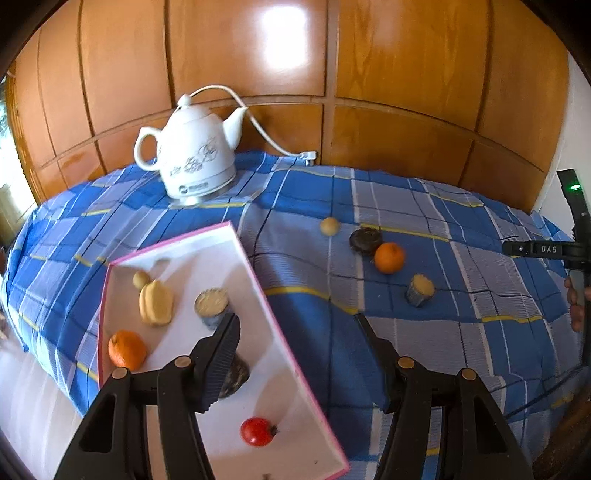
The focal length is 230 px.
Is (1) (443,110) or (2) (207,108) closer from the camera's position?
(2) (207,108)

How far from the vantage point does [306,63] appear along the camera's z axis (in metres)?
0.343

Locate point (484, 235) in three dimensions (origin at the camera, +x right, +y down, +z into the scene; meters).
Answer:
(0.384, -0.044, 0.334)

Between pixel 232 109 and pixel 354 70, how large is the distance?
28.9cm

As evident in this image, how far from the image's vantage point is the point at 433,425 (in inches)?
5.23

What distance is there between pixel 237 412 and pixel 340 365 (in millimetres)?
96

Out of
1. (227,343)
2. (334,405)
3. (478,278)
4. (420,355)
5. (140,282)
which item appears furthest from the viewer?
(478,278)

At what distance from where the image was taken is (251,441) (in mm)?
123

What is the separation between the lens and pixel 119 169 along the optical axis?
54.7 centimetres

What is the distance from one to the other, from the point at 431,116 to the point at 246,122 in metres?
0.434

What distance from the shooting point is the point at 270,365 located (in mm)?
185

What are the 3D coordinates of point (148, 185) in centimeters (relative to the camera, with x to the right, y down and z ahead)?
(-33.2, -16.5, 42.3)

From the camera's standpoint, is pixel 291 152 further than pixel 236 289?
Yes

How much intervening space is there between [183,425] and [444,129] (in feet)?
2.043

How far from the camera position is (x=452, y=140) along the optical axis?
0.398 metres

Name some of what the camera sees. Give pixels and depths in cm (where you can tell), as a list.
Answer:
- small round fruit (140, 279): 23.1 cm
- small yellow fruit (330, 225): 30.6 cm
- white kettle (192, 163): 32.7 cm
- red tomato (258, 430): 12.7 cm
- dark fruit (233, 375)

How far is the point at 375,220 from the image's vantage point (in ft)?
1.131

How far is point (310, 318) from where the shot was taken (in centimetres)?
20.1
